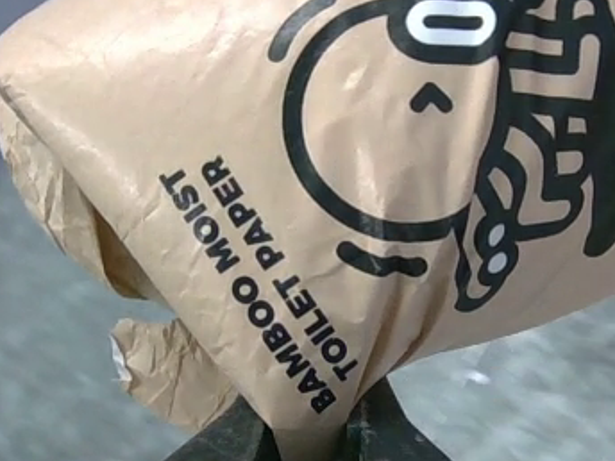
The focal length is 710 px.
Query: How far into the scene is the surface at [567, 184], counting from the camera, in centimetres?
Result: approx. 10.9 centimetres
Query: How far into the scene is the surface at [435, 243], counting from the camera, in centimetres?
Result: approx. 10.1 centimetres
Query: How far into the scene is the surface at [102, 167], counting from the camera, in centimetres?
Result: approx. 10.6 centimetres
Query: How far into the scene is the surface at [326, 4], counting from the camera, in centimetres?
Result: approx. 10.1 centimetres
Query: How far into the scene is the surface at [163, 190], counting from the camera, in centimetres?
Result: approx. 10.3 centimetres
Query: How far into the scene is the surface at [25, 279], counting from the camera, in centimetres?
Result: approx. 60.6 centimetres
